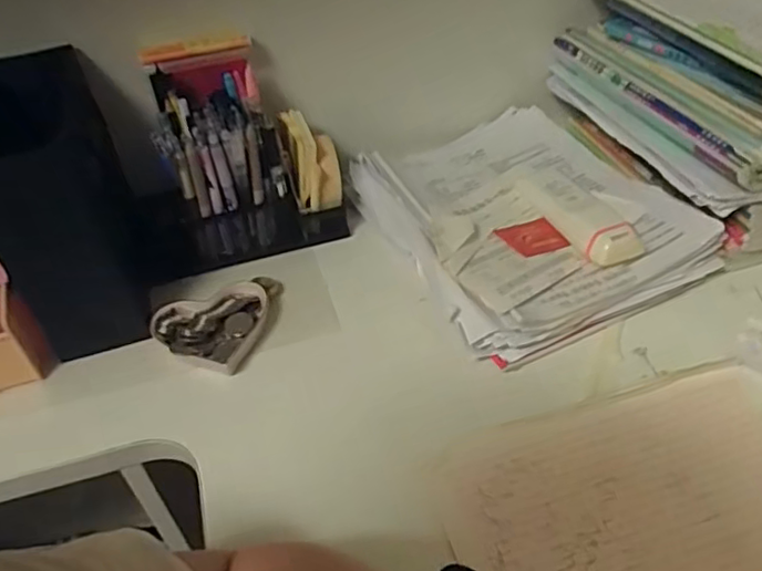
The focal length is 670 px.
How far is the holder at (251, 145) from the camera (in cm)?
65.9
